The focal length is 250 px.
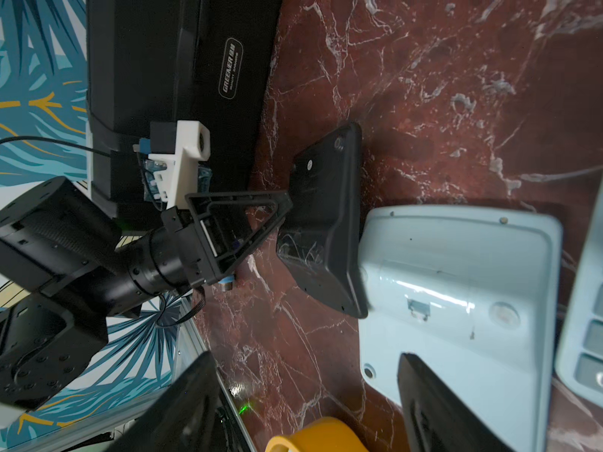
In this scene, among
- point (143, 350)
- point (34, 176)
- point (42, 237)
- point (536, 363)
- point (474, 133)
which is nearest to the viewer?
point (536, 363)

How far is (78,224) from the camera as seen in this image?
0.655 feet

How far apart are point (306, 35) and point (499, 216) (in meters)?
0.256

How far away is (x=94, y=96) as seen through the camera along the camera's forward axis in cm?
25.4

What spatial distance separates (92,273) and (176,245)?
86 mm

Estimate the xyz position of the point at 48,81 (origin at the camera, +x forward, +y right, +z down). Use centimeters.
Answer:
(38.6, -38.3, -20.4)

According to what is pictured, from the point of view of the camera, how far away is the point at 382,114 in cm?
21.2

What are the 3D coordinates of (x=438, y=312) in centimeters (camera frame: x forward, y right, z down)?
(15.2, 8.2, 4.8)

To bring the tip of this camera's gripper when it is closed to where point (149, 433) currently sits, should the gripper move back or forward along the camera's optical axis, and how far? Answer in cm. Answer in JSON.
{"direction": "back", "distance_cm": 3.4}

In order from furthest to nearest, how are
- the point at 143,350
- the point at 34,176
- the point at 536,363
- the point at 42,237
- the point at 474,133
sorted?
the point at 143,350, the point at 34,176, the point at 42,237, the point at 474,133, the point at 536,363

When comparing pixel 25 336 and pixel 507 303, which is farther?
pixel 25 336

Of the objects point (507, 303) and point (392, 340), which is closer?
point (507, 303)

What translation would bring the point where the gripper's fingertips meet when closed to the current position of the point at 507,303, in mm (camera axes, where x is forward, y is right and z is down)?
(30, 101, -13)

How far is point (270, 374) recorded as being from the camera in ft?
1.173

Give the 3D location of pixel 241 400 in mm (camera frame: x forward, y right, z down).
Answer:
(428, -100, 270)

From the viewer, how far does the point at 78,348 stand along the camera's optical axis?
0.719 feet

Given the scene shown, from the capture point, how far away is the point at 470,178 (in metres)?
0.166

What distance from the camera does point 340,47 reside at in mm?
243

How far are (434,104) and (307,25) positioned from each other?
180mm

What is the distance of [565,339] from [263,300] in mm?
308

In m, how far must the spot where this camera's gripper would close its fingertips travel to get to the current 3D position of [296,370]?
0.248

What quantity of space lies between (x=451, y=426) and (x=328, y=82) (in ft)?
0.874

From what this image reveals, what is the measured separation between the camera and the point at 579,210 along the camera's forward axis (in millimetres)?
130

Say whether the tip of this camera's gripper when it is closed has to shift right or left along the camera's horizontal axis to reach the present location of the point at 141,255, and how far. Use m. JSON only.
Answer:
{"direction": "left", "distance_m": 0.146}

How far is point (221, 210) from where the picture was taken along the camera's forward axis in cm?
21.7

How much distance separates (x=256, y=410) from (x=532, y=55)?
0.475 m
